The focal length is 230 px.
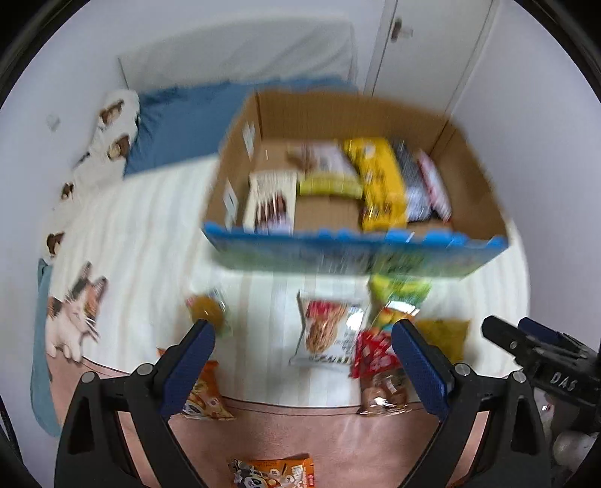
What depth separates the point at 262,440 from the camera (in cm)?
19.8

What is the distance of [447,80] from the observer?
117.5cm

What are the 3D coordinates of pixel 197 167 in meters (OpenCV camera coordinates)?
(-0.169, -0.138, 0.312)

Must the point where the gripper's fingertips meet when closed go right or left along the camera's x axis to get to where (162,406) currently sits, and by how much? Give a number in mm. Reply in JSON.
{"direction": "left", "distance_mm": 47}

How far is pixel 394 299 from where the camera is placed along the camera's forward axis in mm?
252

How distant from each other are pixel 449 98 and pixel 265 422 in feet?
7.398

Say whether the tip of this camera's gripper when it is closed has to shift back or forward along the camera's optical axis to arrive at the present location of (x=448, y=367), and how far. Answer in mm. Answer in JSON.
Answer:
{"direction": "back", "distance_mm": 63}

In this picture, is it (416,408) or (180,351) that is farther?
(416,408)

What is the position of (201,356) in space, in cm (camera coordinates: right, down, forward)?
(-4.7, 4.5, 9.0)

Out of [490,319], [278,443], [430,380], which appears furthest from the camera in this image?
[278,443]

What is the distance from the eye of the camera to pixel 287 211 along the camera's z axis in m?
0.307

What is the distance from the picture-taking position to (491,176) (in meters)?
1.265

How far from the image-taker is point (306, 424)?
21.0cm

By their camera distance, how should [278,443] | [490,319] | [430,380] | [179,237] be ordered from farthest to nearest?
[179,237] → [278,443] → [490,319] → [430,380]

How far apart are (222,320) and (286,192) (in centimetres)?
19.2

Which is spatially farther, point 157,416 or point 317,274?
point 317,274

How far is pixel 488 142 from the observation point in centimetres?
119.1

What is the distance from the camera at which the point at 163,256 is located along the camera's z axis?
25.9cm

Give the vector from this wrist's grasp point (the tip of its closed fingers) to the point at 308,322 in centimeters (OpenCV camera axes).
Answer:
(0.2, 3.7, 11.2)

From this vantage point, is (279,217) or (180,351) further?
(279,217)

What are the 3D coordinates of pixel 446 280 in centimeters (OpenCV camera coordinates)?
(20.6, 3.6, 29.4)

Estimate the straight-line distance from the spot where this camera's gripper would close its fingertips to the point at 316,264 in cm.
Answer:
11.3

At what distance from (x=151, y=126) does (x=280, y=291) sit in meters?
1.298

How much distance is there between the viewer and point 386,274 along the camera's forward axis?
0.884ft

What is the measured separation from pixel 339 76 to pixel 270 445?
1.705 metres

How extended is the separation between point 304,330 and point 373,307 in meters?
0.087

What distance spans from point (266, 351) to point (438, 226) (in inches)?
11.81
